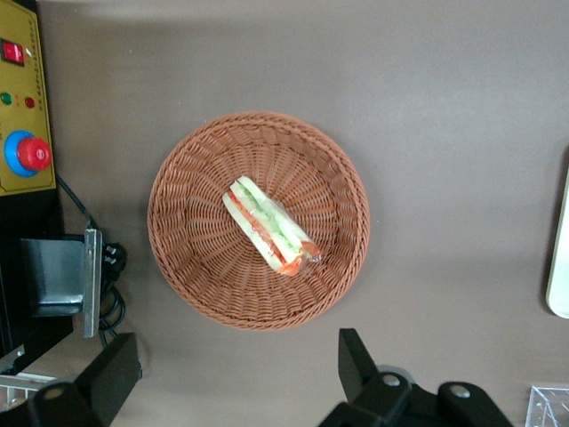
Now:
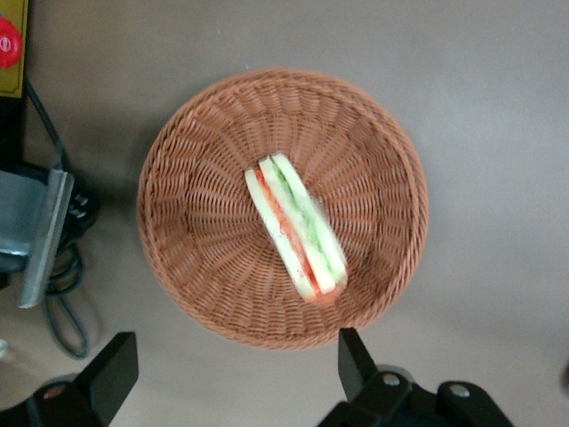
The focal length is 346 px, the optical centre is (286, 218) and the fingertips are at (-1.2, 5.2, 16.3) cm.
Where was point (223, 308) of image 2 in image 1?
[235, 305]
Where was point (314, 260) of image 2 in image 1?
[279, 243]
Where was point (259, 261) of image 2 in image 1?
[253, 262]
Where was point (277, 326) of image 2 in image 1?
[280, 309]
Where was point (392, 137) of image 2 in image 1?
[317, 140]
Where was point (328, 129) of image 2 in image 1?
[275, 147]
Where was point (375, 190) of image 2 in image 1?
[325, 183]
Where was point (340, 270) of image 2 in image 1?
[298, 244]
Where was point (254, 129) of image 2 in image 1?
[221, 163]
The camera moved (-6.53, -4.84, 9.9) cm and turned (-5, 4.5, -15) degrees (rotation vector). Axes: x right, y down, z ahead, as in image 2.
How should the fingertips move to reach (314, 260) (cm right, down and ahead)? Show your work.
Same point in image 1: (279, 243)
Lens distortion: small
Without the rotation = (279, 243) rotated by (5, -4.5, 15) degrees = (250, 207)
Shift in x = 250 - 314 = -64 px
Pixels from centre = 250 - 286 = -36 px
Depth = (focal length * move right - pixels from centre * move ahead) / shift = (346 * (-6.53) - (-36) * 9.9) / (-64) = (-2259.38 - (-356.4)) / (-64) = -1902.98 / (-64) = 29.7 cm
Right of the camera = (x - centre x) * depth / focal length = (314 - 286) * 29.7 / 346 = 2.4 cm
Down from the camera = (y - centre y) * depth / focal length = (260 - 218) * 29.7 / 346 = 3.6 cm
Offset = (right, down, depth) - fingertips = (2.4, 3.6, 29.7) - (-1.2, 5.2, 16.3) = (3.6, -1.6, 13.4) cm
Would closing now pinch that exact spot? no
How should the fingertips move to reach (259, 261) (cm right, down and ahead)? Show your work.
Same point in image 1: (253, 262)
Lens distortion: small
Without the rotation = (253, 262) rotated by (5, -4.5, 15) degrees = (219, 219)
Shift in y = 219 - 261 = -42 px
Pixels from centre = 219 - 218 = 1 px
Depth = (focal length * move down - pixels from centre * move ahead) / shift = (346 * (-4.84) - 1 * 9.9) / (-42) = (-1674.64 - 9.9) / (-42) = -1684.54 / (-42) = 40.1 cm
Right of the camera = (x - centre x) * depth / focal length = (259 - 286) * 40.1 / 346 = -3.1 cm
Down from the camera = (y - centre y) * depth / focal length = (261 - 218) * 40.1 / 346 = 5.0 cm
Offset = (right, down, depth) - fingertips = (-3.1, 5.0, 40.1) - (-1.2, 5.2, 16.3) = (-1.9, -0.2, 23.8) cm
Would closing now pinch that exact spot? no
